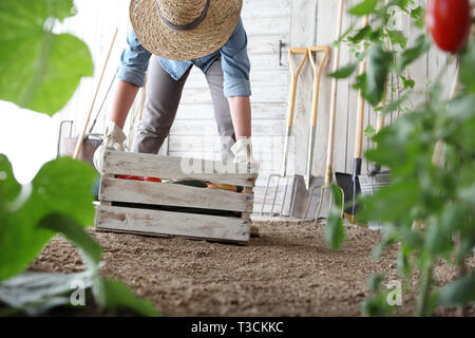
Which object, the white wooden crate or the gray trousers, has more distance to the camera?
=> the gray trousers
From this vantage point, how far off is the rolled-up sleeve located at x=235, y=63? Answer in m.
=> approx. 2.31 m
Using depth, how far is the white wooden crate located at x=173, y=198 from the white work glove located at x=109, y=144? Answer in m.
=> approx. 0.33 m
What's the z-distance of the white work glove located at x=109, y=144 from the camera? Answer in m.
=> approx. 2.21 m
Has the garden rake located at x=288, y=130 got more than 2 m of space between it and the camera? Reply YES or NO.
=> YES
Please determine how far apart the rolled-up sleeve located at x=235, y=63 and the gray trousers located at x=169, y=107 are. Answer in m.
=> approx. 0.36 m
